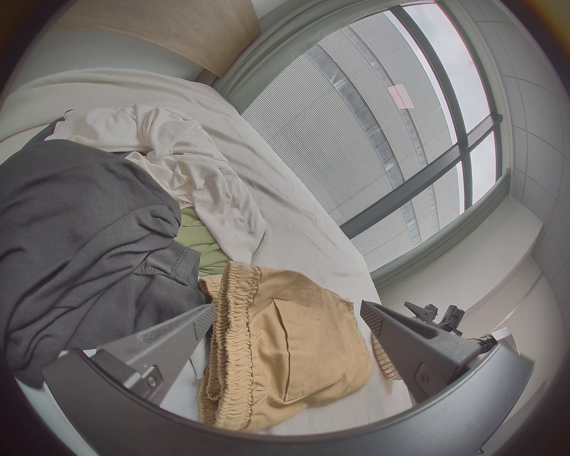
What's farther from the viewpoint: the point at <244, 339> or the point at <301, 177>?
The point at <301, 177> is more distant.

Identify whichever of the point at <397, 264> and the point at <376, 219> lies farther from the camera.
That would be the point at <397, 264>.

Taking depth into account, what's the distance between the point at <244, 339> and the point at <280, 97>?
Roughly 123.3 cm in a straight line.

